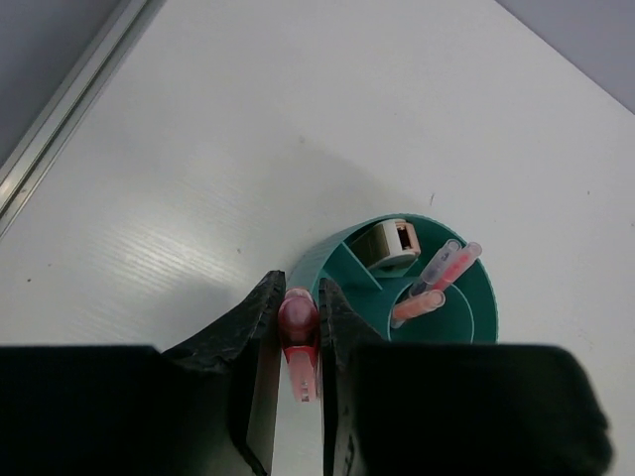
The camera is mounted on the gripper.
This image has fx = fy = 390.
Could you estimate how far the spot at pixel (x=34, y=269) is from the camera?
27.3 cm.
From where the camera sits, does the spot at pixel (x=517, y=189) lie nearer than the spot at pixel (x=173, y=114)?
No.
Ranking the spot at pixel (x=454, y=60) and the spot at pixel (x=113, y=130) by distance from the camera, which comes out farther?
The spot at pixel (x=454, y=60).
